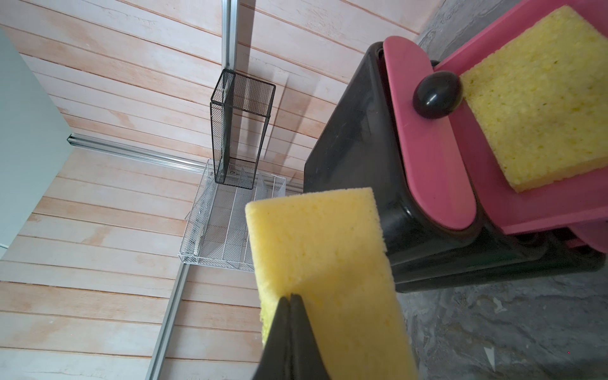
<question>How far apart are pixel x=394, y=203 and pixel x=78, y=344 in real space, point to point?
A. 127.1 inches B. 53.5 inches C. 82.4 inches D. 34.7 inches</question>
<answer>D. 34.7 inches</answer>
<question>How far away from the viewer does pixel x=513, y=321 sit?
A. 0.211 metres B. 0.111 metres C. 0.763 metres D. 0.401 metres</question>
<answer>A. 0.211 metres</answer>
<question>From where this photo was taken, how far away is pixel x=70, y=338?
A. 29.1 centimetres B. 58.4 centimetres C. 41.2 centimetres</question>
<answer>B. 58.4 centimetres</answer>
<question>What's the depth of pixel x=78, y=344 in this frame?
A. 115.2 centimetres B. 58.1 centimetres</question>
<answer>B. 58.1 centimetres</answer>
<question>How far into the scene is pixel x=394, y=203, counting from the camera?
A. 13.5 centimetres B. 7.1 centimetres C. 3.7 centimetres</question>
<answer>A. 13.5 centimetres</answer>
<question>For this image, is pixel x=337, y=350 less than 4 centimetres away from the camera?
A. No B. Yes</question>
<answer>A. No</answer>
